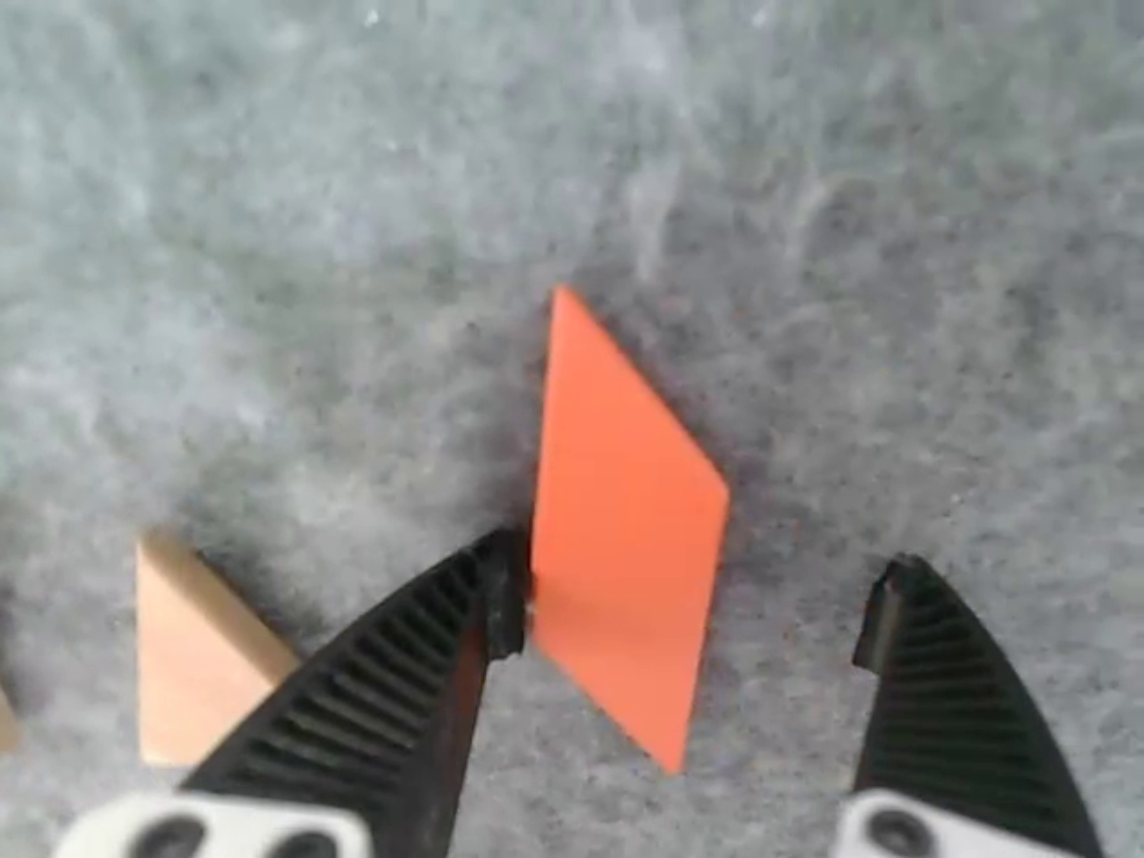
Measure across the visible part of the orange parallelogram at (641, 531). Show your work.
Physical size ~ 2.8 cm
Opposite edges: (531, 522), (723, 539)
Size in pixels = sqrt((723 - 531)**2 + (539 - 522)**2) = 193 px
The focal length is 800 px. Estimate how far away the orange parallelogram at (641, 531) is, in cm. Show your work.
Depth = focal length * physical size / size in pixels = 800 * 2.8 / 193 = 11.6 cm
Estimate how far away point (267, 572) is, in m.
0.12
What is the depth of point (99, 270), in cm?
10.8
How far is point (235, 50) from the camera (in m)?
0.10
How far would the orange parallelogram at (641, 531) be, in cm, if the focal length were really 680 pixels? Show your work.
Depth = focal length * physical size / size in pixels = 680 * 2.8 / 193 = 9.9 cm
